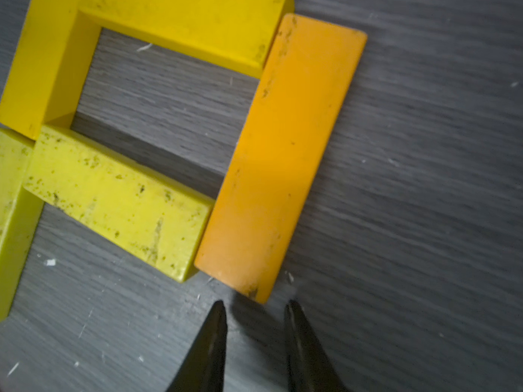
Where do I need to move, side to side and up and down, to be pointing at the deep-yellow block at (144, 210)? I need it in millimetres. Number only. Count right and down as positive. (-47, -30)
